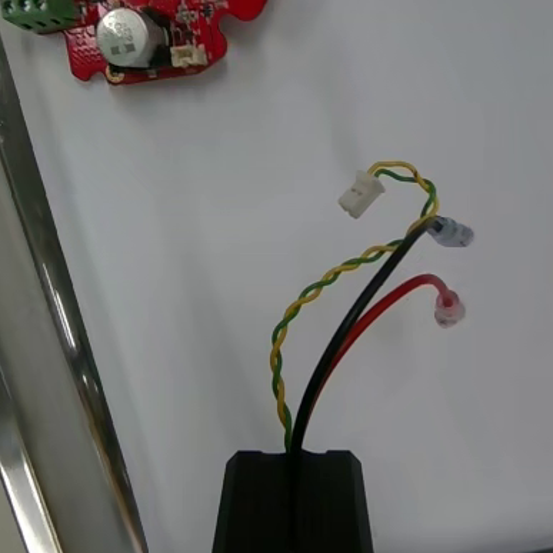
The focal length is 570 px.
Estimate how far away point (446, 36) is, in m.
0.18
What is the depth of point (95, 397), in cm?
19.4
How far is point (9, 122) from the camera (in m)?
0.18
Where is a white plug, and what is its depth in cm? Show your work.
Location: (365, 189)
Endpoints: (343, 209), (374, 178)
Size in the image = sqrt((374 - 343)^2 + (209 - 178)^2) = 44 px
Actual size ≈ 1.4 cm
Distance = focal length * actual size / size in the image = 570 * 1.4 / 44 = 18.1 cm
